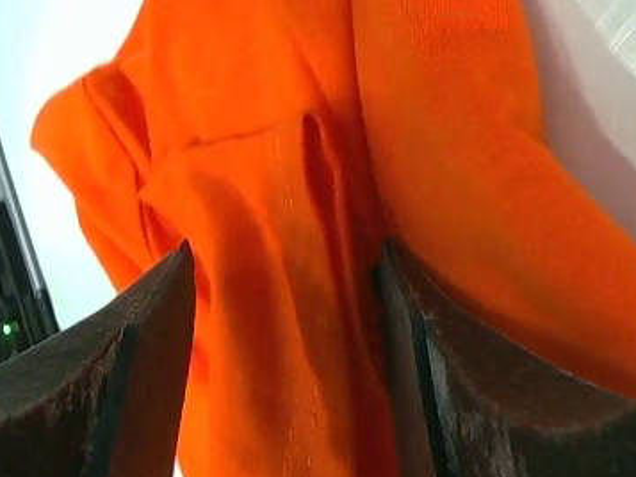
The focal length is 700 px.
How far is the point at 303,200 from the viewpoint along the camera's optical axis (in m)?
0.143

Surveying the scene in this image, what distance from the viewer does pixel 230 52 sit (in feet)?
0.554

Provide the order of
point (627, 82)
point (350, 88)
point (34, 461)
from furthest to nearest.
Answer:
point (350, 88)
point (627, 82)
point (34, 461)

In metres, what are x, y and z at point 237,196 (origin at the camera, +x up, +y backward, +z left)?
(0.010, -0.160, 0.018)

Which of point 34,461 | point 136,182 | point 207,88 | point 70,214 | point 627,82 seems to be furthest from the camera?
point 70,214

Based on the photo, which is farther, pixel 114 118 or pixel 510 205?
pixel 114 118

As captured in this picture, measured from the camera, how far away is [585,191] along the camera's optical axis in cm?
10.9

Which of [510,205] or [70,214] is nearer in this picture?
[510,205]

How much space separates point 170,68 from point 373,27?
0.077 meters

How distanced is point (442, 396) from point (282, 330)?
0.223 ft

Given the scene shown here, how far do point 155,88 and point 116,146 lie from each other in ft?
0.126

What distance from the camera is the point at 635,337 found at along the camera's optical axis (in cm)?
10.4

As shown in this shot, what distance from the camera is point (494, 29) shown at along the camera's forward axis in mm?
117

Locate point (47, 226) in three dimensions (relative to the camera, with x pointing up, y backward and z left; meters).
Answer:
(0.007, -0.387, 0.150)

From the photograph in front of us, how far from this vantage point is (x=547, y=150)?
0.112 metres

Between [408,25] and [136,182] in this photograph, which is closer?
[408,25]

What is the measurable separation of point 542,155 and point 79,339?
76 mm

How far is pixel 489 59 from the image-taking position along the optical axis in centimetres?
11.7

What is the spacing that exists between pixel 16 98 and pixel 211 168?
293 millimetres

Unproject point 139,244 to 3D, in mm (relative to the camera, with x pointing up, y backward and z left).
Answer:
(-2, -224, 57)

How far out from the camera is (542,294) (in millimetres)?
114

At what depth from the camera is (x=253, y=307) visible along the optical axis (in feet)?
0.507

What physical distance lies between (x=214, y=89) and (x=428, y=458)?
0.362 ft
